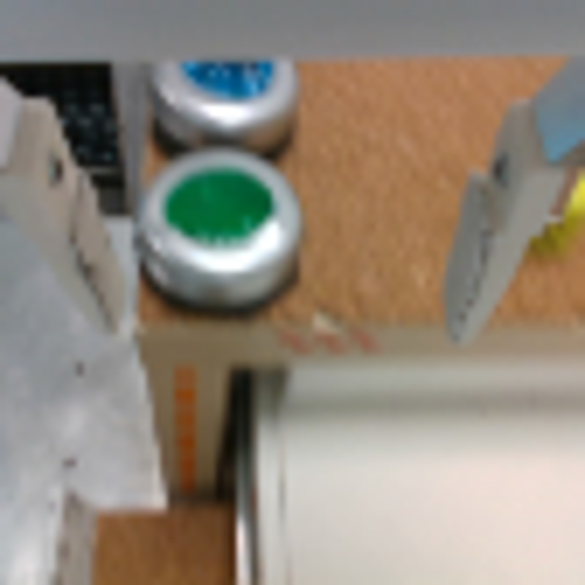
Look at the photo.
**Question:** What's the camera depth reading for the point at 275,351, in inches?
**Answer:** 13.1 inches

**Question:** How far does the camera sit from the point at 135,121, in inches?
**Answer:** 55.0 inches

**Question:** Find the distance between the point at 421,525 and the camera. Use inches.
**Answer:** 15.2 inches

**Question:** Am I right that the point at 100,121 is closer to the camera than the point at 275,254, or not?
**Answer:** no

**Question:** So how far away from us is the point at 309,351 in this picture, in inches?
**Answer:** 13.2 inches

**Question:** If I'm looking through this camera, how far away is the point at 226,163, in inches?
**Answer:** 12.1 inches

